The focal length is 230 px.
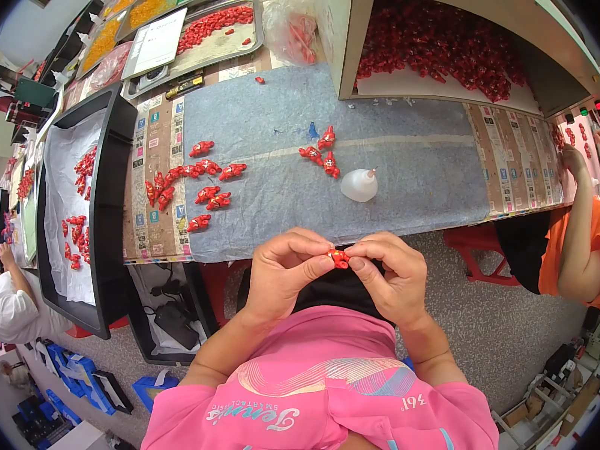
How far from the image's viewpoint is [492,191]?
30.1 centimetres

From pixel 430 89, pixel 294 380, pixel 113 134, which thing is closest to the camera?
pixel 294 380

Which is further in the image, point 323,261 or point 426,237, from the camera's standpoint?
point 426,237

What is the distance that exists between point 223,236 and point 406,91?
0.37 metres

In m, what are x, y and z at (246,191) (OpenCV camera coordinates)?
(-0.077, -0.049, 0.326)

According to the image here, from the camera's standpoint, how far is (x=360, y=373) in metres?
0.23

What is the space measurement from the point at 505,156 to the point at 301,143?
39.7 centimetres

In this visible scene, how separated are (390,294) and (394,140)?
22.6 cm

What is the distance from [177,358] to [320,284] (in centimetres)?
56.5

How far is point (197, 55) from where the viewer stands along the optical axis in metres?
0.33

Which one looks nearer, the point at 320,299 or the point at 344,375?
the point at 344,375

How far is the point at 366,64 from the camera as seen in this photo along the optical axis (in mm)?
293

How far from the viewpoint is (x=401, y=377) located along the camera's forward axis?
0.22 metres

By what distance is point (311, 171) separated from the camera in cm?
32.0

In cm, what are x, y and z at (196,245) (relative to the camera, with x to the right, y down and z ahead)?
(-16.0, 3.2, 33.1)

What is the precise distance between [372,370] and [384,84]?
41.0 centimetres

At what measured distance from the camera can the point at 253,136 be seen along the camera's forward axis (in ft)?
1.07

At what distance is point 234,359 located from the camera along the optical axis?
28.9 centimetres

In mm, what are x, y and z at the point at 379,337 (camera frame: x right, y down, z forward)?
(146, 204, 366)

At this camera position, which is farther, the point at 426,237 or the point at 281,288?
the point at 426,237

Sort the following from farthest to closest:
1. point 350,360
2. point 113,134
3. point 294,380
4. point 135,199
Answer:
point 135,199 > point 113,134 > point 350,360 > point 294,380

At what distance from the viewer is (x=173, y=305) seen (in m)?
0.55

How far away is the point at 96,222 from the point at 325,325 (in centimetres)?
41.2
